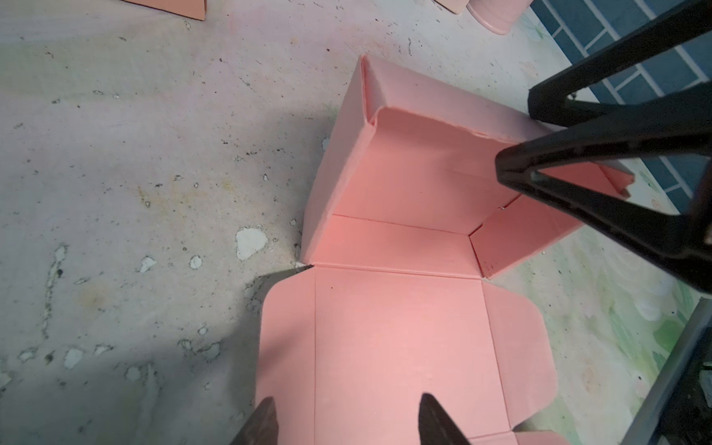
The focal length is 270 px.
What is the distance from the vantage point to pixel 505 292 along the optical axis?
224 mm

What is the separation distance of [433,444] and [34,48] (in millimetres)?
285

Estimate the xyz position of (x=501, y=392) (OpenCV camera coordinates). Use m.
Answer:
(0.103, 0.113, 0.188)

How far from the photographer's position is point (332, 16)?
0.998 feet

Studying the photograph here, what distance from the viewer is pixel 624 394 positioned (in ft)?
0.81

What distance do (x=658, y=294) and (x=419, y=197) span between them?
366 mm

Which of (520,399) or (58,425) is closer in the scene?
(58,425)

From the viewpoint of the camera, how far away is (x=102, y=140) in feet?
0.53

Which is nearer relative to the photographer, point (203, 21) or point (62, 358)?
point (62, 358)

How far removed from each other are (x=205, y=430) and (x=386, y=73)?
0.17 m

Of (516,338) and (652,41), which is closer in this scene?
(652,41)

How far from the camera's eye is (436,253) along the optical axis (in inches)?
8.36

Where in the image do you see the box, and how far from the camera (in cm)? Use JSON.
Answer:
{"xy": [401, 341], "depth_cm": 17.5}

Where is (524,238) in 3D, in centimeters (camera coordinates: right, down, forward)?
(11.2, 1.1, 18.7)

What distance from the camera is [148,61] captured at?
0.646 ft

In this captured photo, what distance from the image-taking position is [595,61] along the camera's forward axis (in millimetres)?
122

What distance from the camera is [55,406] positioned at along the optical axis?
0.350 ft

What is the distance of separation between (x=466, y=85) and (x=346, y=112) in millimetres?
292
